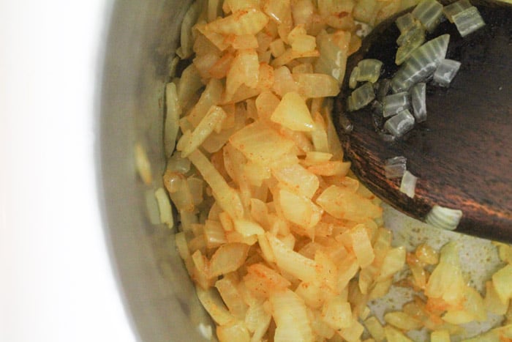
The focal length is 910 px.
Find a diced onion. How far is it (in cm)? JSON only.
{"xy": [171, 119], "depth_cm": 28.8}
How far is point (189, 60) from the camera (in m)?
0.30
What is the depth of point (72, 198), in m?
0.22
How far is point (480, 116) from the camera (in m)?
0.28
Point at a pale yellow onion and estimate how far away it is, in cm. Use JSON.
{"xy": [239, 23], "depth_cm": 27.9}
